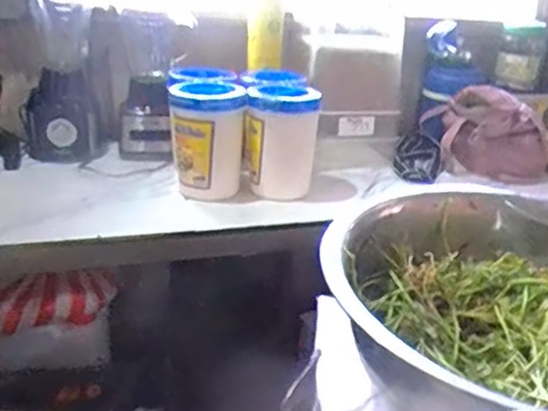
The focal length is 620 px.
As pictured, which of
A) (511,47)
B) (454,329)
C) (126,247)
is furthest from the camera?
(511,47)

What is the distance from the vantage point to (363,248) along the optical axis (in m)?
0.87

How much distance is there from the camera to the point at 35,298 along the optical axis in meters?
1.60

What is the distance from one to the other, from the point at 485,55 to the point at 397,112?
1.760ft

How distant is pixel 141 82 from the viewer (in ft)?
5.61

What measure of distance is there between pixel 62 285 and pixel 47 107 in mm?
468

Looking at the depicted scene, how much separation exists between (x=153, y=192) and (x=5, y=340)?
59.0 cm

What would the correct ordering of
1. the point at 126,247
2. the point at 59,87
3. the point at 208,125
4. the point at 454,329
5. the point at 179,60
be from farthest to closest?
the point at 179,60
the point at 59,87
the point at 208,125
the point at 126,247
the point at 454,329

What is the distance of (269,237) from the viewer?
1.33 m

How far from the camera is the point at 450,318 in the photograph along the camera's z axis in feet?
2.67

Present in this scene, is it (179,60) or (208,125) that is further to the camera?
(179,60)

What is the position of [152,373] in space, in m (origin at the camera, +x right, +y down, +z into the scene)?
(-0.287, 0.400, 1.501)

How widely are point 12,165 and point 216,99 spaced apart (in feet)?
2.08

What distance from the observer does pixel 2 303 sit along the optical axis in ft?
5.18

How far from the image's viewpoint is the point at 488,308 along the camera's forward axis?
32.88 inches

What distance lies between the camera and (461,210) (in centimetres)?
100.8

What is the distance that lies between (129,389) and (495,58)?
5.121 ft

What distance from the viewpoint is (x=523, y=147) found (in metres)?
1.68

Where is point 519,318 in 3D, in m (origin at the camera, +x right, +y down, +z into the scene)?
(0.328, 0.151, 0.811)

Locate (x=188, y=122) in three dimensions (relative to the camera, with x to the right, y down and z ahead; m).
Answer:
(-0.188, -0.182, 1.394)

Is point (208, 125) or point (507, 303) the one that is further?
point (208, 125)

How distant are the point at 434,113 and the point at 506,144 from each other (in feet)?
0.86

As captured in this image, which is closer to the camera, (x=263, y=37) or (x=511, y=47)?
(x=263, y=37)
